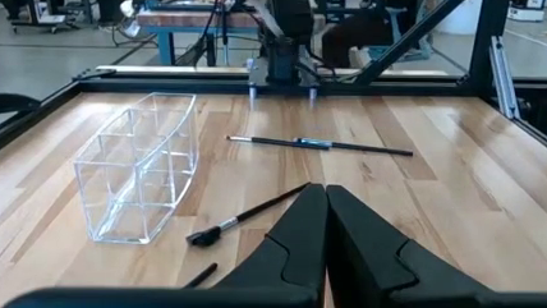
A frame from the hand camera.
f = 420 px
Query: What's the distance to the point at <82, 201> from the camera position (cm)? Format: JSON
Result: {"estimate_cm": 39.1}
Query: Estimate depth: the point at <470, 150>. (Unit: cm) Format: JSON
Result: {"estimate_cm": 53.8}
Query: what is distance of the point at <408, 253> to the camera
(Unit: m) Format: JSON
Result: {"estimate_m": 0.069}
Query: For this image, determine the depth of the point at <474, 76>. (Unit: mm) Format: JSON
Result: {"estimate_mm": 723}
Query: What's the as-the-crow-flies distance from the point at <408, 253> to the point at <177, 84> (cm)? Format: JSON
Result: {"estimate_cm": 72.3}
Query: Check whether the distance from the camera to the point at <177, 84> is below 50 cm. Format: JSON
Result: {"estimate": false}
